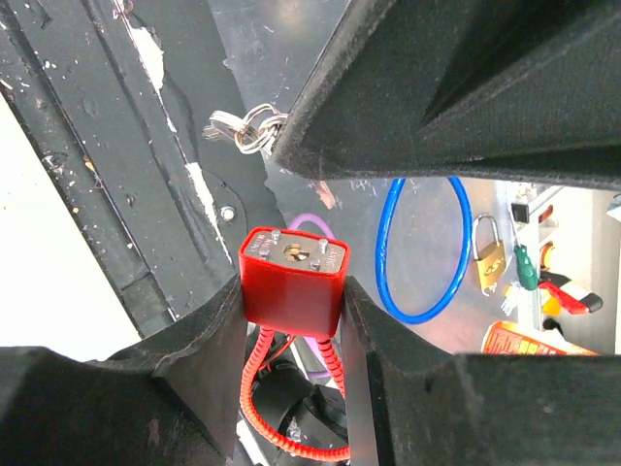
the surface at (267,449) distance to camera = 38.4 centimeters
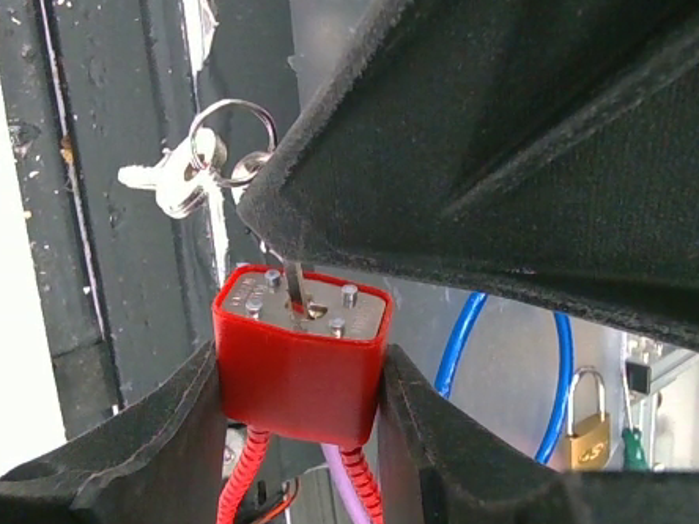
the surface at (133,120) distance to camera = 29.2 centimeters
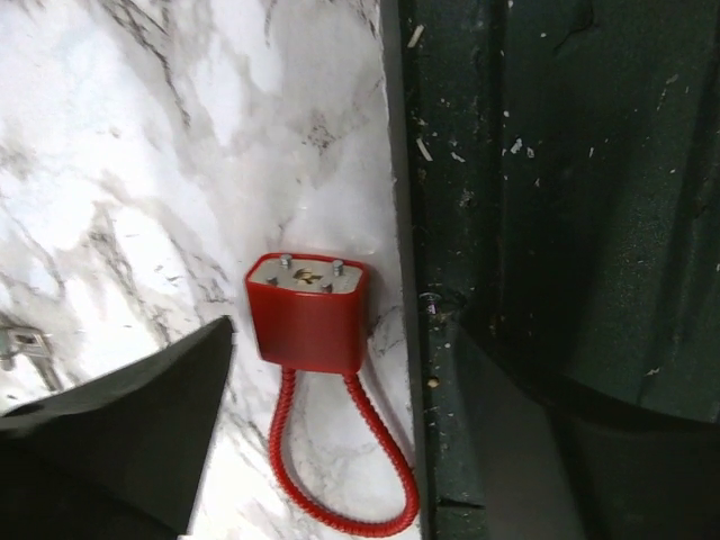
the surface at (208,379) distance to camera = 12.8 centimeters
